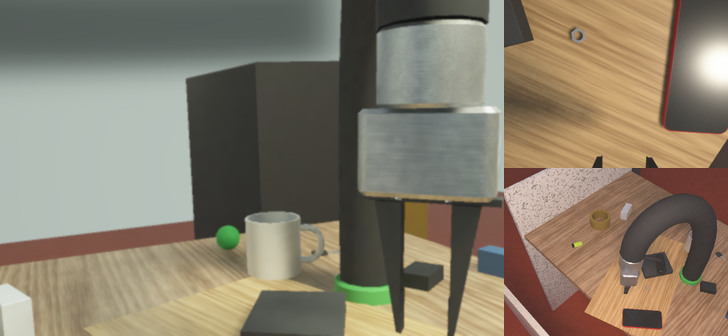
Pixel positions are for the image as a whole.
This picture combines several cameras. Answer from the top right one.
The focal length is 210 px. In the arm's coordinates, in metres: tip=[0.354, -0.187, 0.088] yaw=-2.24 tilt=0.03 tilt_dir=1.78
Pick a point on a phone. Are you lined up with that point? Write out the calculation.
Phone: at (698, 69)
Spot straight below the gripper: (622, 122)
Gap right in the picture ≈ 0.074 m
Gap up in the picture ≈ 0.064 m
Picture right, in the arm's axes = (cos(yaw), sin(yaw)) = (cos(-2.24), sin(-2.24)) = (-0.620, -0.784)
Picture up, in the arm's axes = (-sin(yaw), cos(yaw)) = (0.784, -0.620)
Move = gap right * picture right + gap up * picture up = 0.074 * (-0.620, -0.784) + 0.064 * (0.784, -0.620) = (0.004, -0.098) m
Goal = tip + move = (0.354, -0.187) + (0.004, -0.098) = (0.358, -0.285) m
Length of the move = sqrt(0.004^2 + (-0.098)^2) = 0.098 m
Lined up (within 0.02 m)? 0.098 >= 0.02, so no
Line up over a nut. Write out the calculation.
Nut: at (574, 37)
Spot straight below the gripper: (622, 122)
Gap right in the picture ≈ -0.051 m
Gap up in the picture ≈ 0.092 m
Picture right, in the arm's axes = (cos(yaw), sin(yaw)) = (cos(-2.24), sin(-2.24)) = (-0.620, -0.784)
Picture up, in the arm's axes = (-sin(yaw), cos(yaw)) = (0.784, -0.620)
Move = gap right * picture right + gap up * picture up = -0.051 * (-0.620, -0.784) + 0.092 * (0.784, -0.620) = (0.104, -0.017) m
Goal = tip + move = (0.354, -0.187) + (0.104, -0.017) = (0.458, -0.204) m
Length of the move = sqrt(0.104^2 + (-0.017)^2) = 0.105 m
Lined up before moving (within 0.02 m)? 0.105 >= 0.02, so no
